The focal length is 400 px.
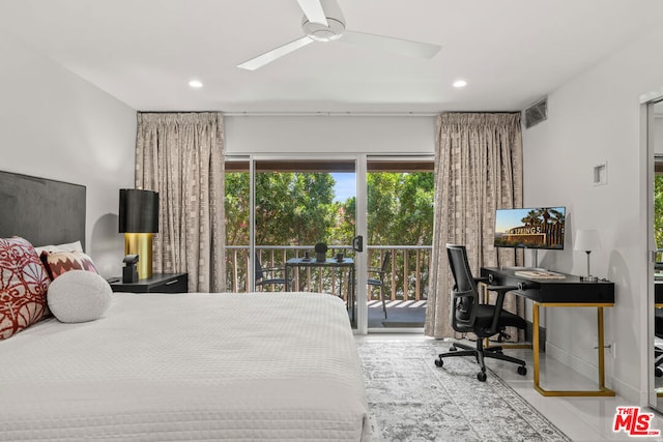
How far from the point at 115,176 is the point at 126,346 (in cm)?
302

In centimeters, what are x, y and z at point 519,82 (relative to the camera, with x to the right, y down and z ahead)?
(170, -125, 363)

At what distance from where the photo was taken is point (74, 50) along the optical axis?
2961 mm

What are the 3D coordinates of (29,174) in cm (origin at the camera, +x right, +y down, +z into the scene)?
(-219, -34, 291)

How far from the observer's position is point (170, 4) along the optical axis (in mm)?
2354

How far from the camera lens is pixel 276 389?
1231 mm

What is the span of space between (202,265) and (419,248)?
2635 mm

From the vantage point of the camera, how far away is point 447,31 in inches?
105

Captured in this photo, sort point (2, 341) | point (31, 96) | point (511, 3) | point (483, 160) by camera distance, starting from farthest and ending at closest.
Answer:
point (483, 160)
point (31, 96)
point (511, 3)
point (2, 341)

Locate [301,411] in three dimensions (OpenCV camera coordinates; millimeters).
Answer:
(-86, 558, 1176)

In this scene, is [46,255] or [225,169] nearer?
[46,255]

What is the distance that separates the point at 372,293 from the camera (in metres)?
4.97

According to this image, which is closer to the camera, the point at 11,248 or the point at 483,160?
the point at 11,248

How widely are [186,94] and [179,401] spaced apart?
341 centimetres

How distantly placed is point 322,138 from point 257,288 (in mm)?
1943

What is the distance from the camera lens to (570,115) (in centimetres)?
364

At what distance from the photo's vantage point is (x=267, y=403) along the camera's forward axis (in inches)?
46.9

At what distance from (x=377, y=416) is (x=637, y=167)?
2491 mm

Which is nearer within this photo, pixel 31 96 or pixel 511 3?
pixel 511 3

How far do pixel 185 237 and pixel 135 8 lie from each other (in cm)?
259

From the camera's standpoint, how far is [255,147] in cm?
466

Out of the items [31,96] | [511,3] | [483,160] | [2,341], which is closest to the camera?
[2,341]

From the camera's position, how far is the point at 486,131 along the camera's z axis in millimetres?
4555
